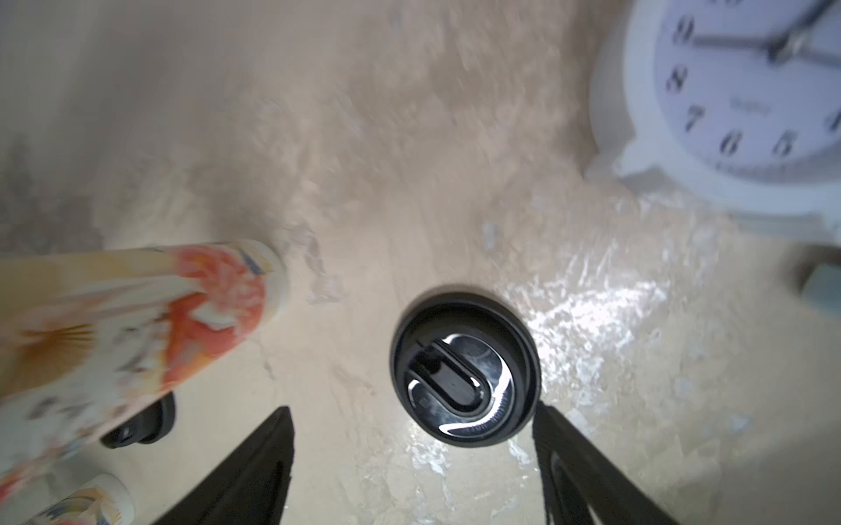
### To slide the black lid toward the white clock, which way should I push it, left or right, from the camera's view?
right

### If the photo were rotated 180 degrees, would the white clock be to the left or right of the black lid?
left

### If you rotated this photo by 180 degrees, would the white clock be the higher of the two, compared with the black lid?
no

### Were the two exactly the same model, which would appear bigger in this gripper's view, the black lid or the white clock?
the white clock

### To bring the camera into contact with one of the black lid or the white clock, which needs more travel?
the black lid

